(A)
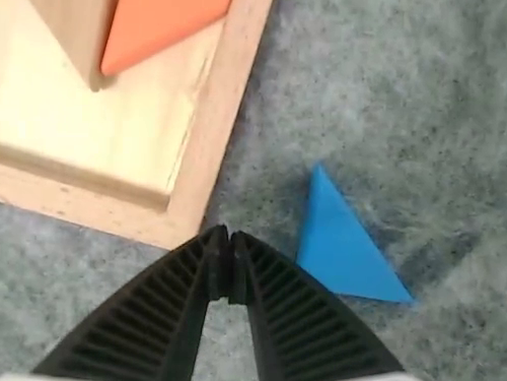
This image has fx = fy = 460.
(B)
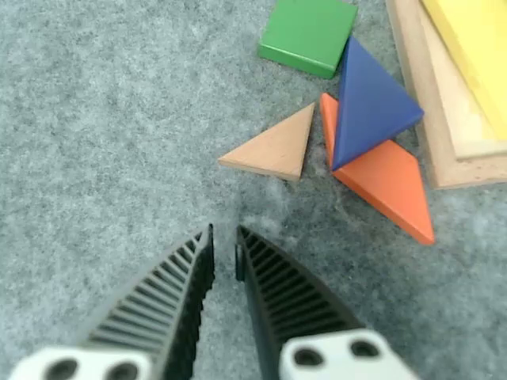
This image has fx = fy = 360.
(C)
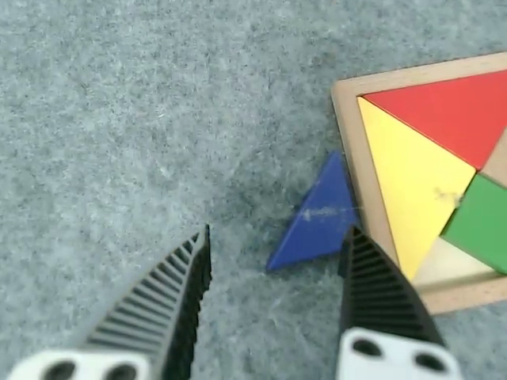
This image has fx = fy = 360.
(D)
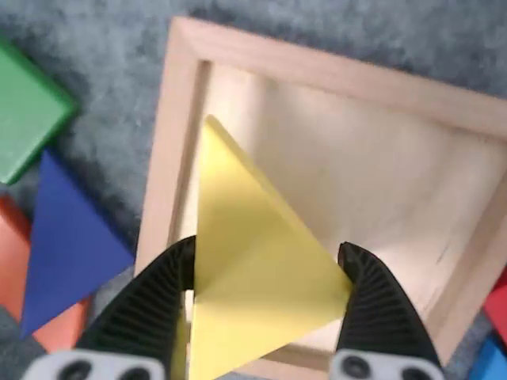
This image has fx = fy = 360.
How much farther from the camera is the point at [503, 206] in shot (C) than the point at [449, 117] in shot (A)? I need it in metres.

0.045 m.

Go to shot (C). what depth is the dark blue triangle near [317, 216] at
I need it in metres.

0.171 m.

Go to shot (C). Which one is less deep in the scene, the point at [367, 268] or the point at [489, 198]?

The point at [367, 268].

